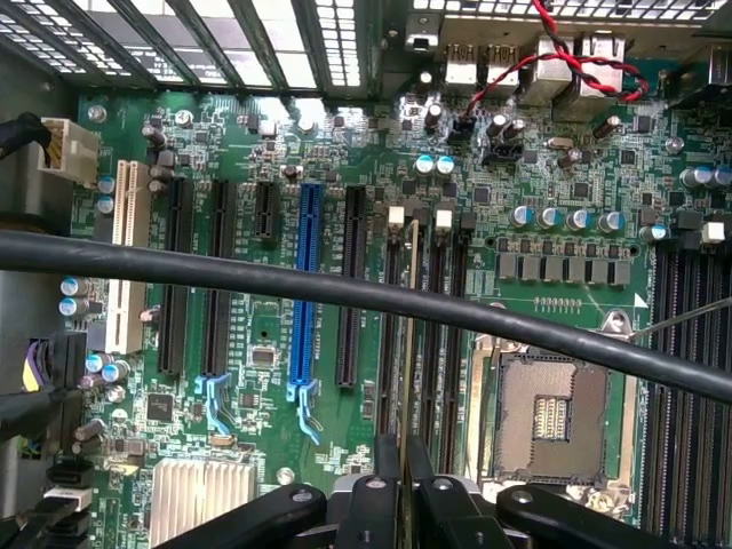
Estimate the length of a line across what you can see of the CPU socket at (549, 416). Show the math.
Physical size ≈ 4.9 cm
Opposite edges: (498, 413), (604, 420)
Apparent size = √((604 − 498)² + (420 − 413)²) = 106 px
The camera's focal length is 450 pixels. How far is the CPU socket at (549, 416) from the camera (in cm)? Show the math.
Distance from the camera = focal length × physical size ÷ apparent size = 450 × 4.9 ÷ 106 = 20.8 cm
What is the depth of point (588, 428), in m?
0.206
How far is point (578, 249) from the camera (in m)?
0.208
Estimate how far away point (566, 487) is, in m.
0.206
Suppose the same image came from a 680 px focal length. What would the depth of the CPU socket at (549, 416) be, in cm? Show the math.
Distance from the camera = focal length × physical size ÷ apparent size = 680 × 4.9 ÷ 106 = 31.4 cm
